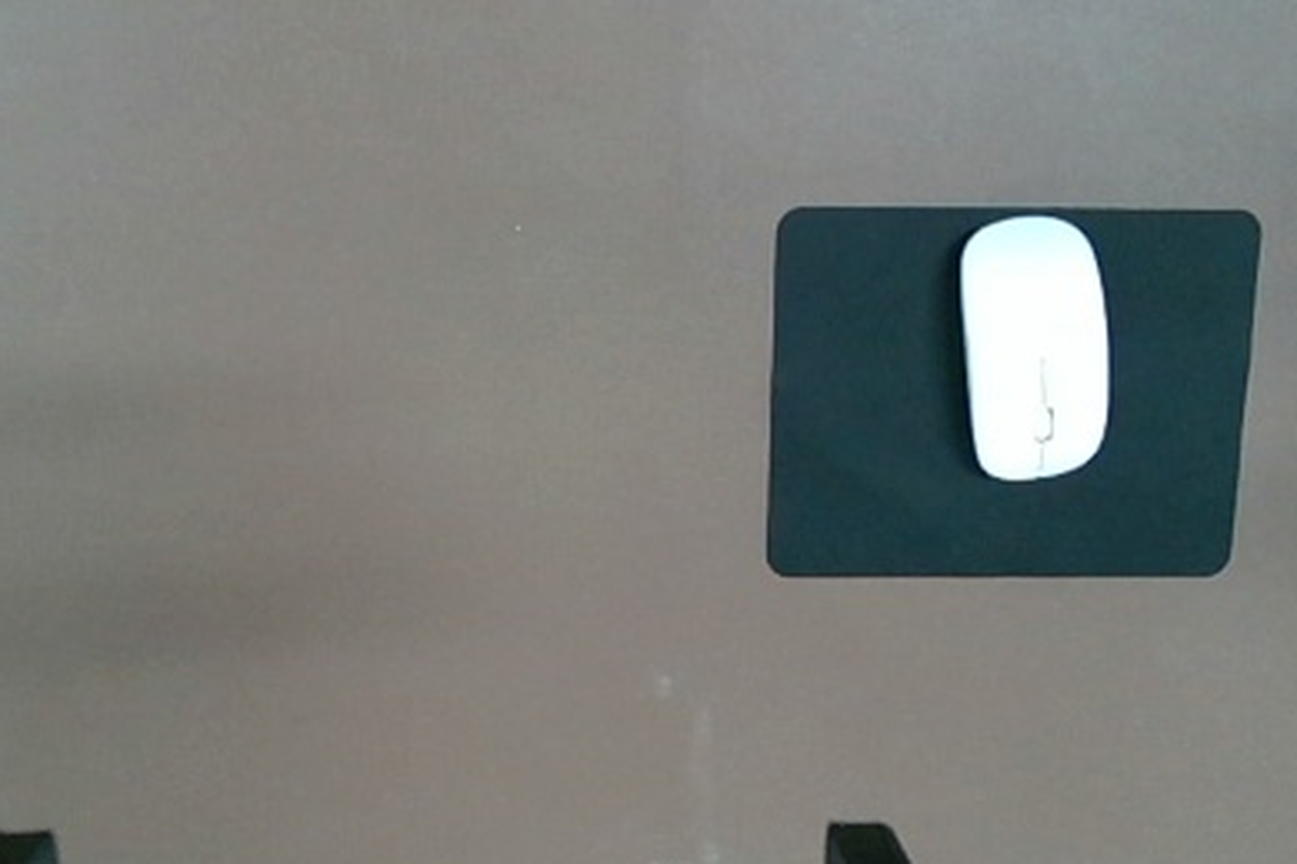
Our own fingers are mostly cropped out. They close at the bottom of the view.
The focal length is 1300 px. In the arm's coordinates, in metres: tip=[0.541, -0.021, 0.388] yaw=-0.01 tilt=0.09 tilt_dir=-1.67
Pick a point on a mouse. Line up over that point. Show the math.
Mouse: pixel (1028, 271)
Going straight down, the gripper lands at: (514, 342)
Error right in the picture ≈ 0.214 m
Error up in the picture ≈ 0.027 m
Picture right, in the arm's axes = (cos(yaw), sin(yaw)) = (cos(-0.01), sin(-0.01)) = (1.000, -0.010)
Picture up, in the arm's axes = (-sin(yaw), cos(yaw)) = (0.010, 1.000)
Move = error right × picture right + error up × picture up = 0.214 × (1.000, -0.010) + 0.027 × (0.010, 1.000) = (0.214, 0.025) m
Goal = tip + move = (0.541, -0.021) + (0.214, 0.025) = (0.755, 0.004) m
Length of the move = √(0.214² + 0.025²) = 0.215 m
Already lined up (within 0.02 m)? 0.215 ≥ 0.02, so no
